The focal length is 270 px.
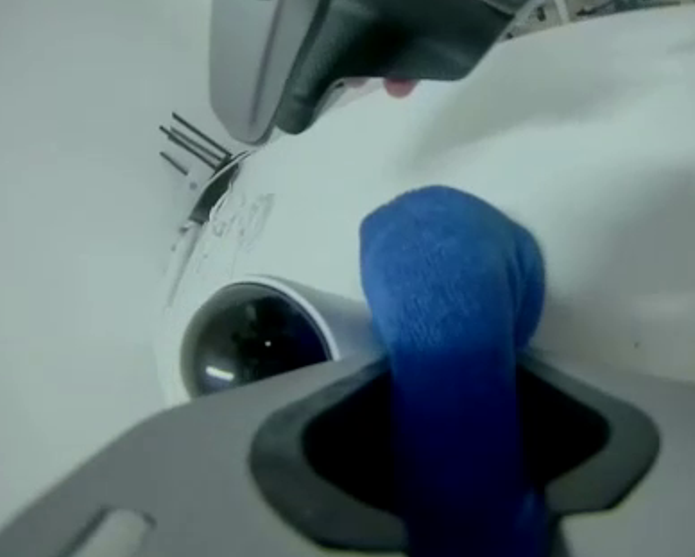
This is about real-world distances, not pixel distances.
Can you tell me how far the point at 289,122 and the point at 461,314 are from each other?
109mm

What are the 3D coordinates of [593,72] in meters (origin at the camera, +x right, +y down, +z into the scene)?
(0.160, -0.138, 0.096)

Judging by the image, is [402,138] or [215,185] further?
[215,185]

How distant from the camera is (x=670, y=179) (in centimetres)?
6.1

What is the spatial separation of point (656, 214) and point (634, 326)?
0.184ft

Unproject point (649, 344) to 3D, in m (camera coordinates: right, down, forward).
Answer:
(0.115, 0.036, 0.066)

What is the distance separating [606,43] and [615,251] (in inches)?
6.95

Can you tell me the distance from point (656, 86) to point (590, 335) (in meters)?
0.16

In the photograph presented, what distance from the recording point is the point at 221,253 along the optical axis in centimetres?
48.3

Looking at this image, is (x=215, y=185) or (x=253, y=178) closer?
(x=253, y=178)

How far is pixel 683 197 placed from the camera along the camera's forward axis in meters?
0.06

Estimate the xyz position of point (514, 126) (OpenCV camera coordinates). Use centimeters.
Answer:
(10.9, -10.3, 13.8)

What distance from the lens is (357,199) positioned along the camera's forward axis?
0.24 metres

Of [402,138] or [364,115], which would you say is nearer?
[402,138]

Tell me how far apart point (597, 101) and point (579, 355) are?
156 mm

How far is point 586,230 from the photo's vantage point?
94 millimetres

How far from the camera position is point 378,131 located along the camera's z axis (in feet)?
0.85

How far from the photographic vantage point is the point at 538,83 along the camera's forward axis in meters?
0.13

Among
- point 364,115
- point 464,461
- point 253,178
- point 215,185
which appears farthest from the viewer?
point 215,185

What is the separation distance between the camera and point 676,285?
0.06 metres

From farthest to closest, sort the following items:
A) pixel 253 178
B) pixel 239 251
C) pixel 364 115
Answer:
pixel 253 178 > pixel 239 251 > pixel 364 115

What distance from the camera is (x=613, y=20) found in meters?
0.08

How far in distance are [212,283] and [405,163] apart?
0.38 metres
